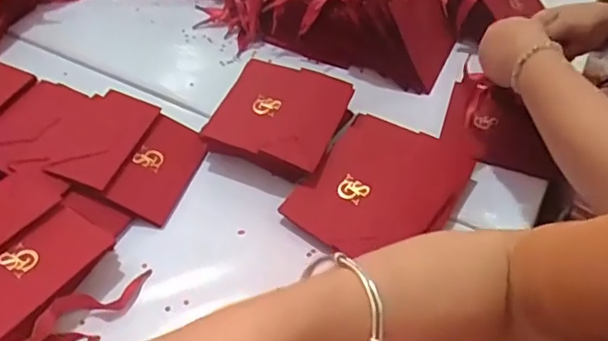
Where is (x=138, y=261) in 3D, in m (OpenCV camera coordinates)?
(-0.172, 0.095, 0.578)

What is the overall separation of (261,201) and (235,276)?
96 millimetres

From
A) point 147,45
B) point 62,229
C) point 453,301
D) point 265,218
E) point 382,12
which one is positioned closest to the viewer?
point 453,301

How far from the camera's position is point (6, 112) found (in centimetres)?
65.1

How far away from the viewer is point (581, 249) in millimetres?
263

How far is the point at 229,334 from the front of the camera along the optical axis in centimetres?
19.8

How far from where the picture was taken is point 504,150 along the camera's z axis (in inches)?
26.07

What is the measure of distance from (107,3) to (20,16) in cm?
12.8

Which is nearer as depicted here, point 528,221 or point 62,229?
point 62,229

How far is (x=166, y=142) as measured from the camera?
66.0 cm

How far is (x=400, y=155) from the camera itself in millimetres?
662

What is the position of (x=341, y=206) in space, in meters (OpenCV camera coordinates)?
(0.041, 0.039, 0.605)

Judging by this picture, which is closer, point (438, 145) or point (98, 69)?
point (438, 145)

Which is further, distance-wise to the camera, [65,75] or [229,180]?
[65,75]

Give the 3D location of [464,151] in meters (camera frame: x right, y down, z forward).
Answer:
(0.195, -0.024, 0.676)

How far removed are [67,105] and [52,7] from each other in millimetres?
284

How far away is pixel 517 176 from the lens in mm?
672

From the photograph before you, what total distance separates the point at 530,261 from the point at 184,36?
2.218 ft

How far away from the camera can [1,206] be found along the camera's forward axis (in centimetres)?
55.0

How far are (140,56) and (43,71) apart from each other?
0.464ft

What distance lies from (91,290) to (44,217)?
86 mm

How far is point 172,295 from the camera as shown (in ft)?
1.803

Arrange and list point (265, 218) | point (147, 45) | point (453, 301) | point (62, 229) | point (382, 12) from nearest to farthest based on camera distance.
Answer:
1. point (453, 301)
2. point (62, 229)
3. point (265, 218)
4. point (382, 12)
5. point (147, 45)
